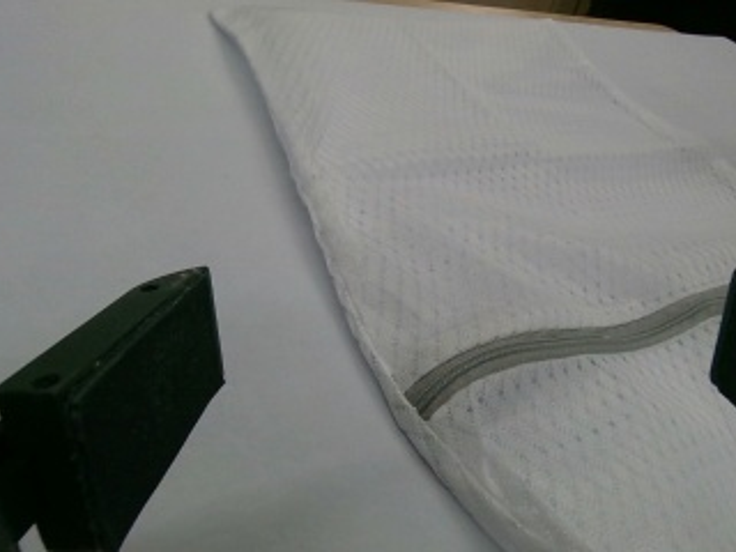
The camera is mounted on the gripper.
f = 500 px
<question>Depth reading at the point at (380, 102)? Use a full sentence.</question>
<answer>The camera's distance to the point at (380, 102) comes out to 303 mm.</answer>
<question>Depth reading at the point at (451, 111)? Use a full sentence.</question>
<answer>The camera's distance to the point at (451, 111) comes out to 309 mm.</answer>
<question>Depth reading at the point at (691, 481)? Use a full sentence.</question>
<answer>The camera's distance to the point at (691, 481) comes out to 154 mm.</answer>
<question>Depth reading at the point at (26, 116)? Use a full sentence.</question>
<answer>The camera's distance to the point at (26, 116) comes out to 241 mm.</answer>
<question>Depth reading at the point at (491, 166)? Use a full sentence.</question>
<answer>The camera's distance to the point at (491, 166) comes out to 271 mm.</answer>
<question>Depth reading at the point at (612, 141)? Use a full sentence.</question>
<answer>The camera's distance to the point at (612, 141) comes out to 318 mm.</answer>
